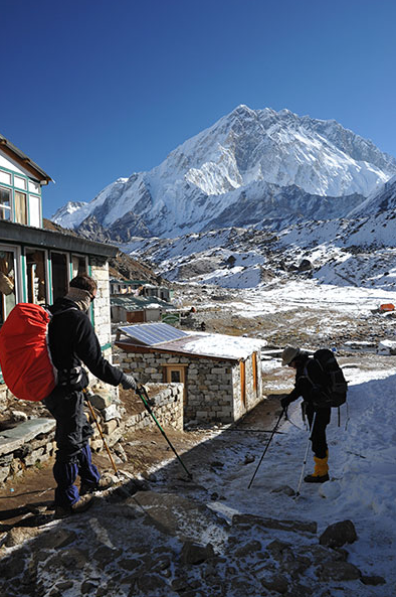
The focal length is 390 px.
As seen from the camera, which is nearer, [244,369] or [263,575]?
[263,575]

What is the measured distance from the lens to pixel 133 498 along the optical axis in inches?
174

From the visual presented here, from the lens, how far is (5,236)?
25.0 ft

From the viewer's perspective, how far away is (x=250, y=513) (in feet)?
14.7

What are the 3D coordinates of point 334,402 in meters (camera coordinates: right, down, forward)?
(1.95, 1.49, 5.61)

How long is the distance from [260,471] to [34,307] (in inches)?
214

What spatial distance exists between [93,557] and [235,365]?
11549mm

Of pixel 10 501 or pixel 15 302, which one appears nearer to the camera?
pixel 10 501

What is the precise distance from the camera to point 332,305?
64469mm

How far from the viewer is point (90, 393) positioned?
26.3 ft

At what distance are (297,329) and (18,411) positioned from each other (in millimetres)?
40508

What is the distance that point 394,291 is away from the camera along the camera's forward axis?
77.3 metres

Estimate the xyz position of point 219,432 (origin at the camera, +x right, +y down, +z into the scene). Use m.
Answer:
(0.66, 4.10, 11.98)

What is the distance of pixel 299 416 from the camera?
533 inches

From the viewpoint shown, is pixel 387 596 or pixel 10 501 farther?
pixel 10 501

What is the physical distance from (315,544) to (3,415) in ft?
17.1

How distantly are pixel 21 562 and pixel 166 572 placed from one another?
1.21 meters

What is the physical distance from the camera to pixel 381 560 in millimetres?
3453

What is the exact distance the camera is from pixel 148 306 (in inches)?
1627

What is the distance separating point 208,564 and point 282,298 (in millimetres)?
75771

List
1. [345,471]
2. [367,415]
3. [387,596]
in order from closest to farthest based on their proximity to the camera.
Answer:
[387,596] → [345,471] → [367,415]

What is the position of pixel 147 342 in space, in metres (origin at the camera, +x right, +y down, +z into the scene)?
(-1.94, 1.70, 15.00)

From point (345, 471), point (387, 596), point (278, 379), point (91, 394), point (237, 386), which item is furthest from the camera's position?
point (278, 379)
